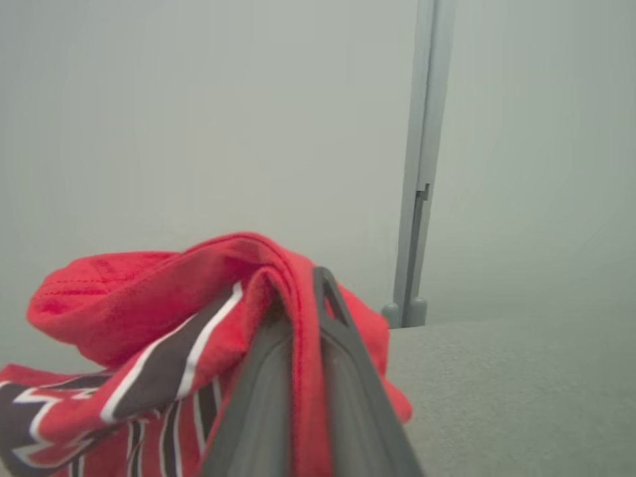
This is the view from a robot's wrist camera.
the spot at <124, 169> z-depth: 54cm
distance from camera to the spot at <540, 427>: 26cm
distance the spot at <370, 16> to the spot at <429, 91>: 17cm
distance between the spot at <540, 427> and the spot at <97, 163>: 67cm
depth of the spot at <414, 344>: 39cm
